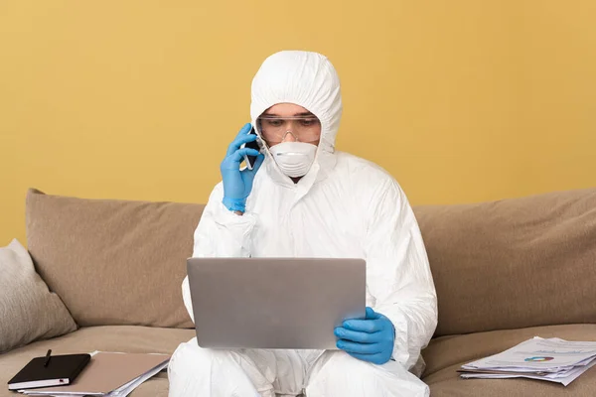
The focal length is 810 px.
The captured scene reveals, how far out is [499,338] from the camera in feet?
8.30

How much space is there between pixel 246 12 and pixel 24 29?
0.95 meters

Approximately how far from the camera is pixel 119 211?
9.70ft

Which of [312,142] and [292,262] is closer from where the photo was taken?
[292,262]

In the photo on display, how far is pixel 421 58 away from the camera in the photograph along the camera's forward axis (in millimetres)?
3273

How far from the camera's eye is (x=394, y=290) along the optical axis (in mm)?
2127

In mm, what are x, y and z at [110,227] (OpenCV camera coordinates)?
(-674, 105, 2920)

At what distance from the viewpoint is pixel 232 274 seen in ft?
6.08

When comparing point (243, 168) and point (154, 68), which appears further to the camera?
point (154, 68)

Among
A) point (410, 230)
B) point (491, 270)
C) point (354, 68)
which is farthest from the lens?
point (354, 68)

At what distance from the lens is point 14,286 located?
271cm

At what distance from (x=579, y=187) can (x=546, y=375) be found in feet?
4.80

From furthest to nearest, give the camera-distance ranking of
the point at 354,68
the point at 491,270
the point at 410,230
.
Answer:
the point at 354,68 → the point at 491,270 → the point at 410,230

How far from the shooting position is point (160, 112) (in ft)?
11.0

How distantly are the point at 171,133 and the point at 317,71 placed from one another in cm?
124

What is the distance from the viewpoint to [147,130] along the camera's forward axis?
3.38 meters

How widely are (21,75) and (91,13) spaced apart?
40 cm

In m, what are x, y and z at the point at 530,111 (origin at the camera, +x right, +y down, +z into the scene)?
(0.95, -0.36, 3.32)

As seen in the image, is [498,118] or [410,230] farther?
[498,118]

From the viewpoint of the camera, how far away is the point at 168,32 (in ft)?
10.9

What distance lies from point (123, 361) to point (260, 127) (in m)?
0.79

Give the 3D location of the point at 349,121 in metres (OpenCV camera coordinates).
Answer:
(0.21, -0.31, 3.28)

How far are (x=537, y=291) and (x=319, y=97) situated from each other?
3.23ft
